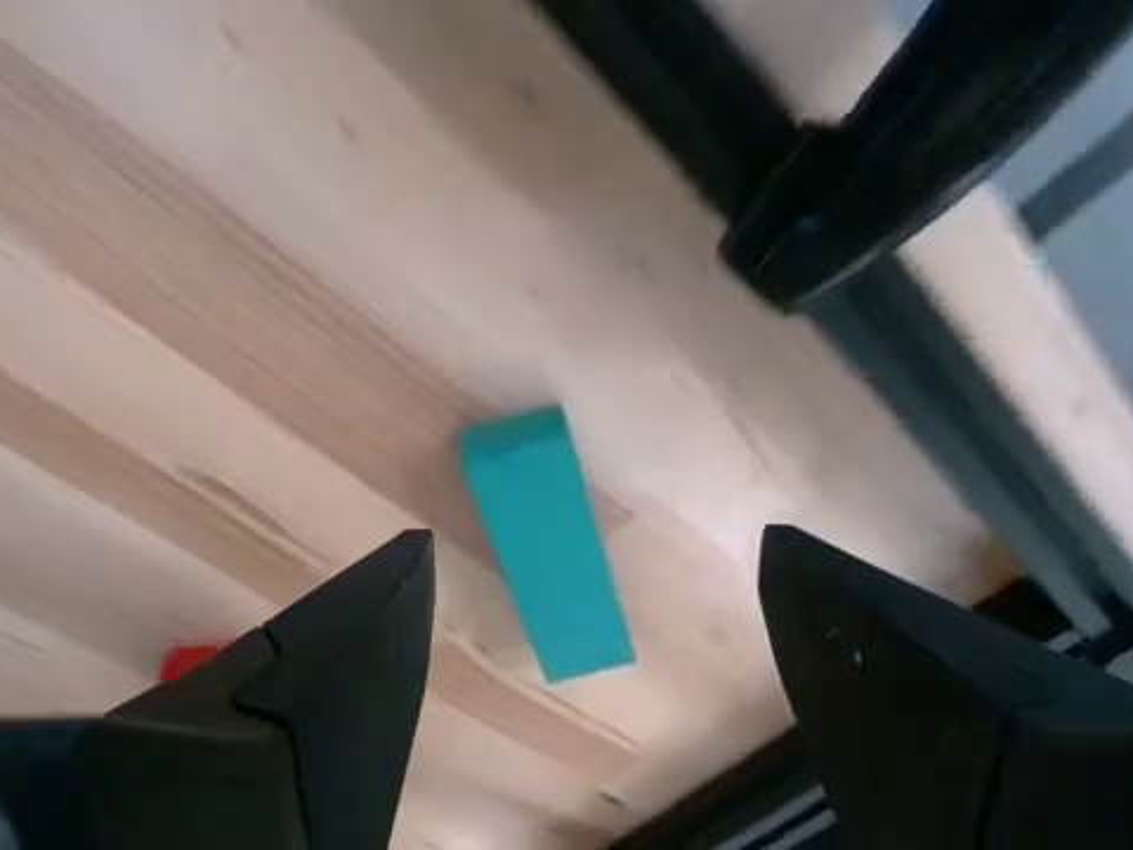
How far should the jaws open to grab the teal-green block near (544, 574)? No need to be exact. Spell it out.
One inch.
Taking depth into account, what's the distance between the wooden desk near (50, 381) and the teal-green block near (544, 574)? No need to be exact. Spell it out.
Four inches.
What is the distance between the camera and the wooden desk near (50, 381)? No need to be exact. Spell it out.
Six inches.
